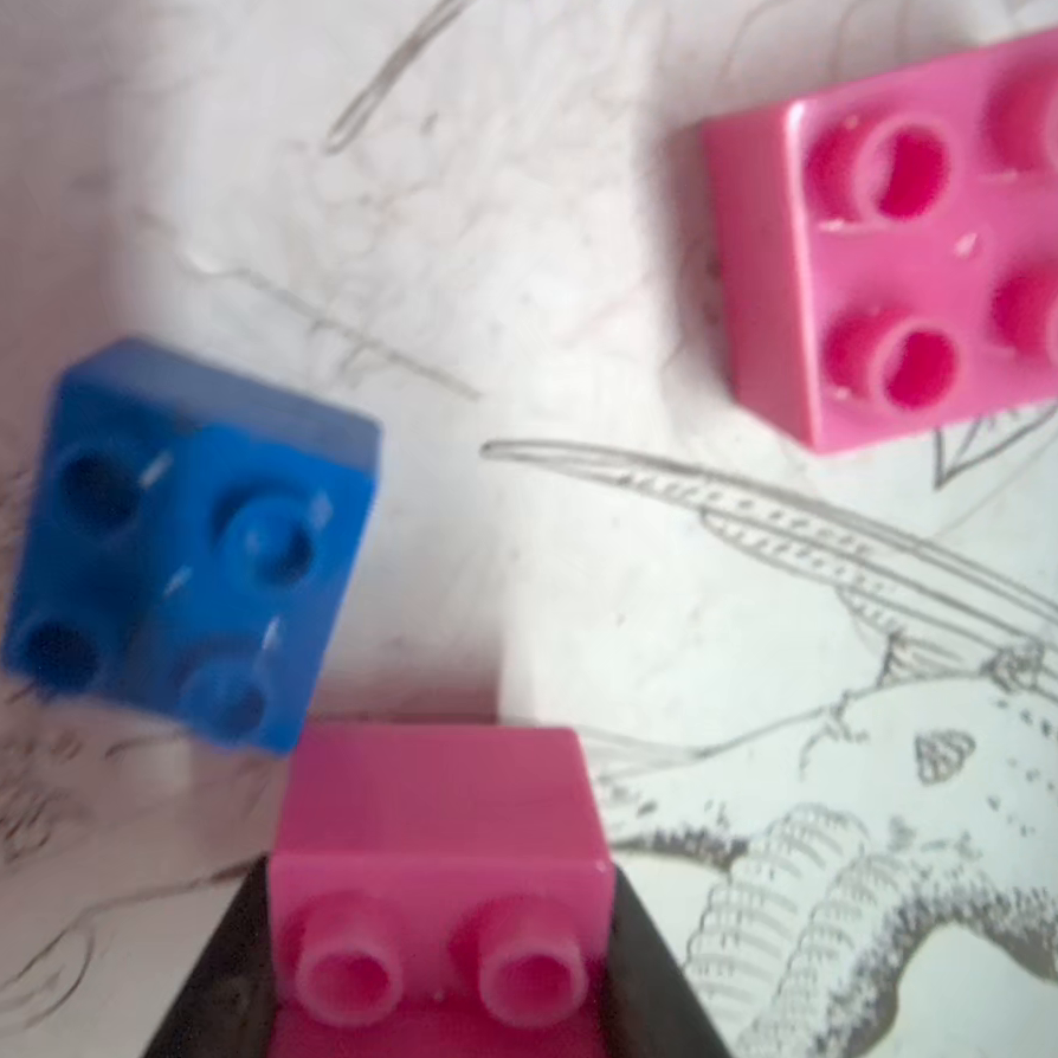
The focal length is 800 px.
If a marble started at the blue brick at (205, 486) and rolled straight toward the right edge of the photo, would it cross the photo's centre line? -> Yes.
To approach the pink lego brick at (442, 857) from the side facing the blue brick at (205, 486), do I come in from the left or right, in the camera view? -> Left.
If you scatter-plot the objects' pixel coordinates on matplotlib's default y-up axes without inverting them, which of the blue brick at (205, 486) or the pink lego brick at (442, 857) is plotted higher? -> The pink lego brick.
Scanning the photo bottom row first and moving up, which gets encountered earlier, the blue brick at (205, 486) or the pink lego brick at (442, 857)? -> The pink lego brick.
